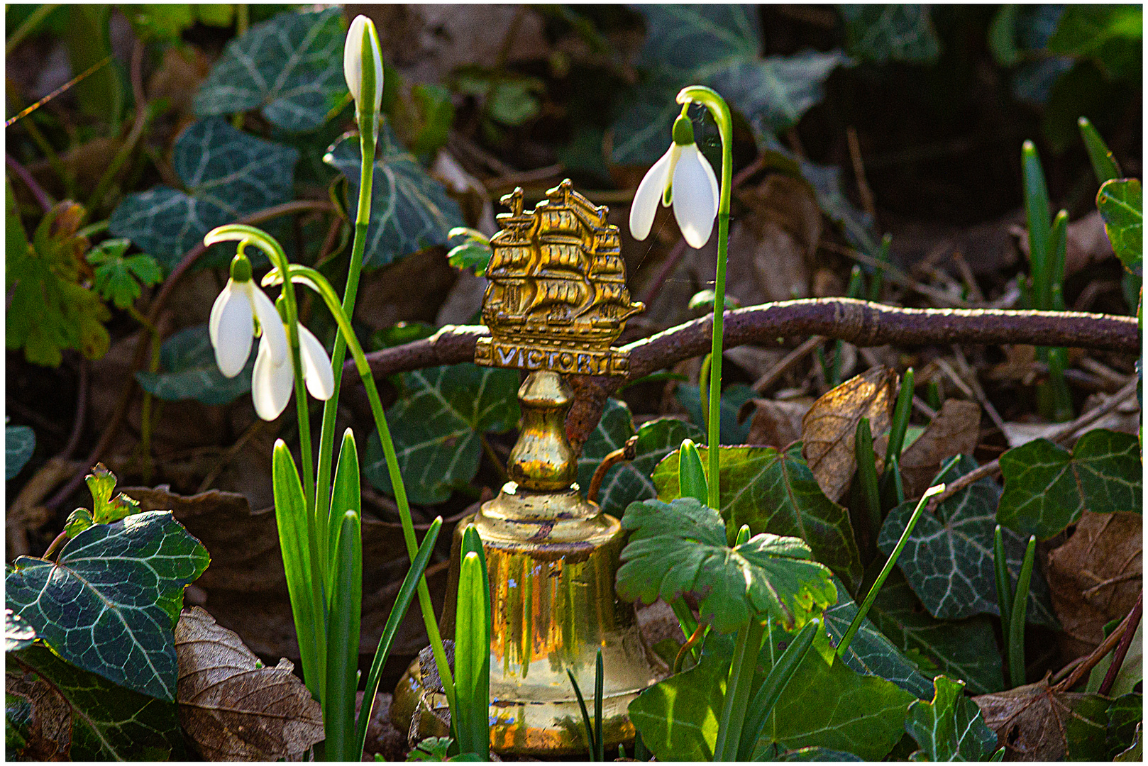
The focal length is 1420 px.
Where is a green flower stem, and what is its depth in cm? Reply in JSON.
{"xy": [347, 301], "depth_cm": 28.3}
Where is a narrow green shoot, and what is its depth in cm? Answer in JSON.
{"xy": [885, 571], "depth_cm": 28.4}
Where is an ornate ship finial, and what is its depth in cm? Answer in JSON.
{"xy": [557, 289], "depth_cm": 29.7}
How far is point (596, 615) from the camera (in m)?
0.302
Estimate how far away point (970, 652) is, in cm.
34.7
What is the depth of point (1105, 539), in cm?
35.5
